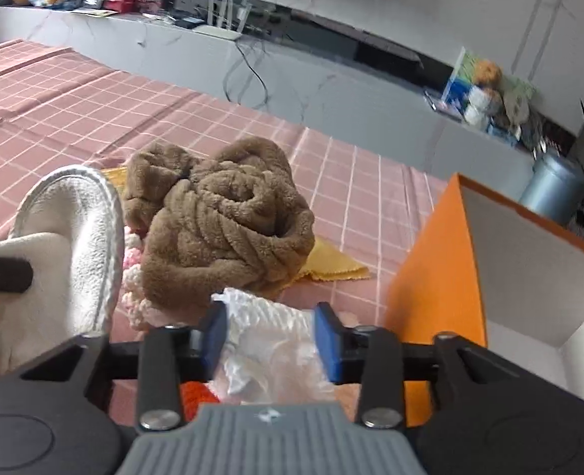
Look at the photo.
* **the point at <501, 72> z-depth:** 1337 mm
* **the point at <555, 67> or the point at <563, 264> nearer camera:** the point at <563, 264>
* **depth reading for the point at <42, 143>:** 337 mm
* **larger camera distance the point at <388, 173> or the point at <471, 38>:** the point at <471, 38>
